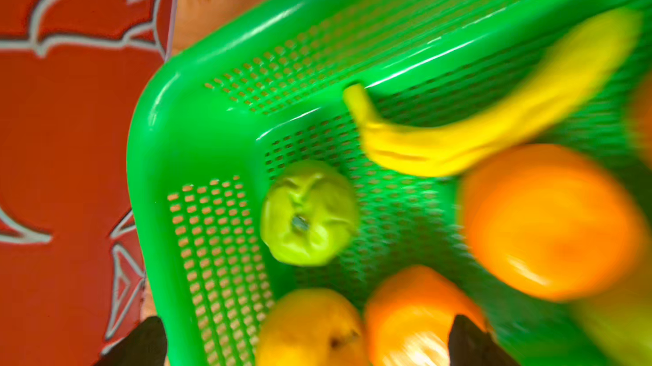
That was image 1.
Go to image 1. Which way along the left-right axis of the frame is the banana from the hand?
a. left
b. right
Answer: b.
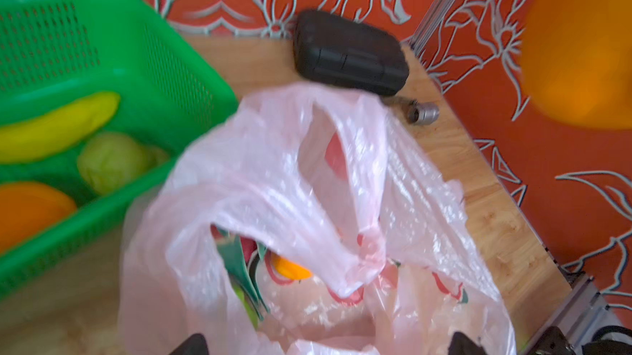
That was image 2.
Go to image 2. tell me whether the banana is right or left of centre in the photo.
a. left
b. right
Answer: a.
